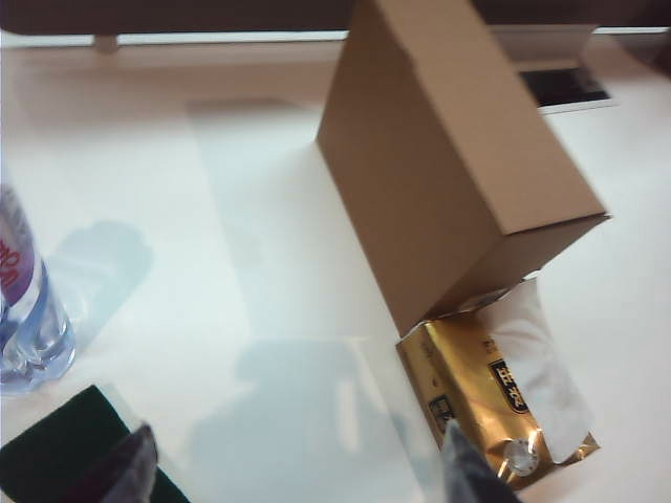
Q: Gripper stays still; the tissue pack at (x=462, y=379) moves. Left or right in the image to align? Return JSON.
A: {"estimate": "left"}
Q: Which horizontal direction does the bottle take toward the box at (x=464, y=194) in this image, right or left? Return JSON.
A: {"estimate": "right"}
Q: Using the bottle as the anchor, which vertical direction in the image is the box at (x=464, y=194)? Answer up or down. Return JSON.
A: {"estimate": "up"}
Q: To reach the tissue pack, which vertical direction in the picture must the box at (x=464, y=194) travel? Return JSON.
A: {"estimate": "down"}
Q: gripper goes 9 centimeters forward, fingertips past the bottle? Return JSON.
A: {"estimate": false}
